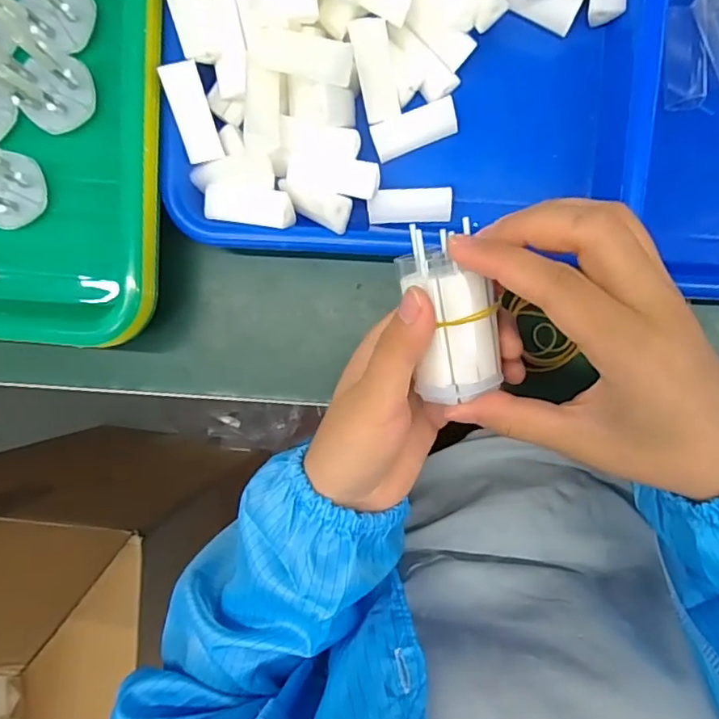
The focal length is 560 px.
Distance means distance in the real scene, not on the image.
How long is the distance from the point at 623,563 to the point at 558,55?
32.5cm

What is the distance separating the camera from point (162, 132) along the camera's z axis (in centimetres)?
30.0

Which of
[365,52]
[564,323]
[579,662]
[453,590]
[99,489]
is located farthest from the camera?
[99,489]

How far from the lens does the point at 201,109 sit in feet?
0.972

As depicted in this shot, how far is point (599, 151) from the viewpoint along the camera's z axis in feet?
1.006

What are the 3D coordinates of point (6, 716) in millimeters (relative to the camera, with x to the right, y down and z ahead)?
(-353, 359, 569)

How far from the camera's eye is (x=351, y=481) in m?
0.252

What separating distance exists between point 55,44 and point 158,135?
0.224 feet

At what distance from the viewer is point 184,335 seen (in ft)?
1.117

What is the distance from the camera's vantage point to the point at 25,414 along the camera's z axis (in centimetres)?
104.0

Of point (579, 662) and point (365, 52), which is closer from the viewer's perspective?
point (579, 662)

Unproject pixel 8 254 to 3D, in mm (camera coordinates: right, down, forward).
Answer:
(-192, -57, 325)

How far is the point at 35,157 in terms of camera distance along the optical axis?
31.2 centimetres

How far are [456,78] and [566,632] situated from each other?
298mm

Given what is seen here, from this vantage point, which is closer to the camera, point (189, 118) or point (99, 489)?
point (189, 118)

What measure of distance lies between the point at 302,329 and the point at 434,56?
0.162 meters

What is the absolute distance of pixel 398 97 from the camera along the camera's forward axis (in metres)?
0.301

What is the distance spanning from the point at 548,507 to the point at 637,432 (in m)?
0.189

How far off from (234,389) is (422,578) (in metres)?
0.163

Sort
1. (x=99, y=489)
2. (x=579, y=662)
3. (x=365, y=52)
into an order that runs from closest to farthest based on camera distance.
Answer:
(x=579, y=662)
(x=365, y=52)
(x=99, y=489)

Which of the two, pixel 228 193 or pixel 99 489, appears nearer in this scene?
pixel 228 193

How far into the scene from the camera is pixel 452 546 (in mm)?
376

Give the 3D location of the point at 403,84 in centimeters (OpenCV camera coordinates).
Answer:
(2.4, -14.3, 29.9)
